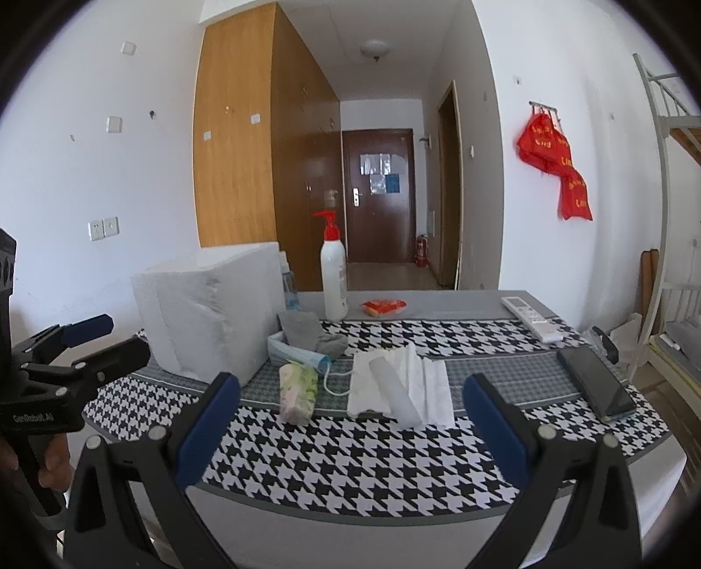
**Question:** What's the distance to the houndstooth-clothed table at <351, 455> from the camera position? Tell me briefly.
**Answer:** About 22.1cm from the camera.

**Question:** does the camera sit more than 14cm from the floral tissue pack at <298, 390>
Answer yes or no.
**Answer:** yes

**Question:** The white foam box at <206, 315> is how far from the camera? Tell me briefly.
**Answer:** Around 27.5cm.

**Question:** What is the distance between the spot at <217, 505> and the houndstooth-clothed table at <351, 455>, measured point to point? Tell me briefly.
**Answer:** About 13.4cm apart.

